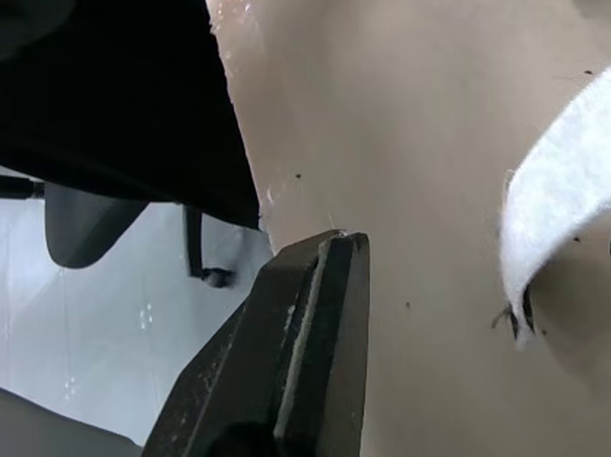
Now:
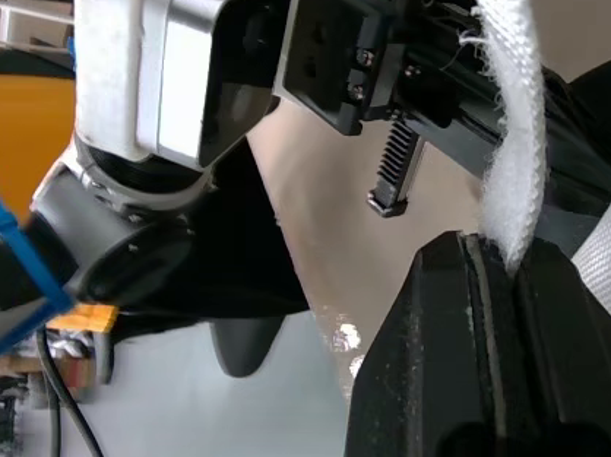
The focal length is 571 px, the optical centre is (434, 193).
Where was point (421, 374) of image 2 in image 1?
on the gripper
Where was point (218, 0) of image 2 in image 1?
out of view
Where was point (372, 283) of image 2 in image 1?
[358, 112]
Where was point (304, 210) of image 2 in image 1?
[261, 16]
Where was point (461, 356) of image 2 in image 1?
on the gripper
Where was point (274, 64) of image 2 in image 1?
out of view
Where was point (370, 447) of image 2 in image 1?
on the gripper
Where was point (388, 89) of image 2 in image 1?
out of view
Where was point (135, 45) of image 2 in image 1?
out of view
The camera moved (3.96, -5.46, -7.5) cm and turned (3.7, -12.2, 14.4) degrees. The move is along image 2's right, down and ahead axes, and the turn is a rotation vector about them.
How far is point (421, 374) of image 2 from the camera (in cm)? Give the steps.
In image 1: it moves with the camera, so can't triangulate
Depth by eye ~ 5.9 cm
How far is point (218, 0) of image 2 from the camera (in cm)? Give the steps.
In image 1: out of view, so can't triangulate
Depth by eye ~ 11.1 cm
